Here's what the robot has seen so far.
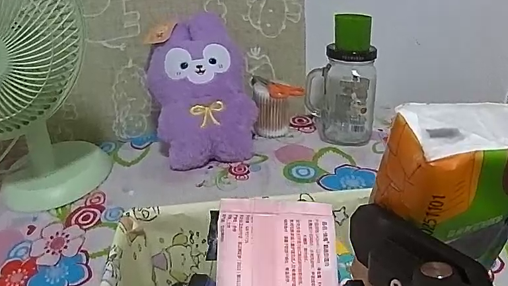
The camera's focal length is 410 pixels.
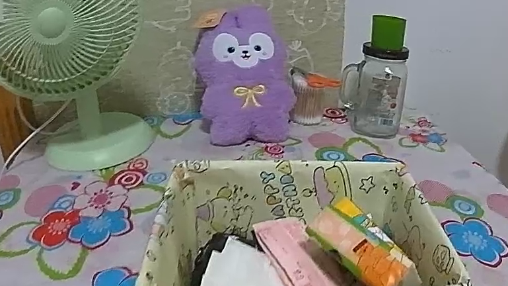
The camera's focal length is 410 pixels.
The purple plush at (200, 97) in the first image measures 13.3 cm across.
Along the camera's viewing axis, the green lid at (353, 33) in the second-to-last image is 51.4 cm out.
